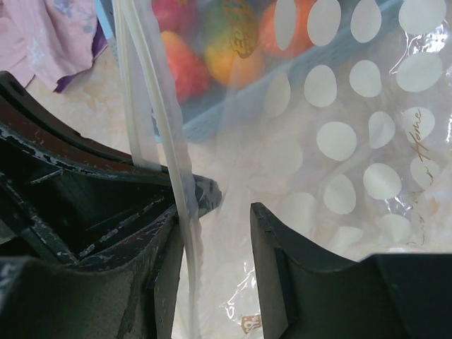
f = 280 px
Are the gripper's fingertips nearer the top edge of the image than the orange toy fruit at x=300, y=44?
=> No.
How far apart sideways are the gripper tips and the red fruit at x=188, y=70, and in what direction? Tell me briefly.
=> Close to 1.5 inches to the left.
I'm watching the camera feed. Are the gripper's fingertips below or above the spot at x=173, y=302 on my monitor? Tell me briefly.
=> The gripper's fingertips appear above the spot at x=173, y=302 in the 2D image.
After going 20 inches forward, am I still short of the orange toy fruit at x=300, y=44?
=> No.
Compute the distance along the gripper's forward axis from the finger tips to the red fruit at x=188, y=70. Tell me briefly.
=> Around 8.3 inches forward.
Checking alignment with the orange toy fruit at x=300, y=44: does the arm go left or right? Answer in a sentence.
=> I'm going with right.
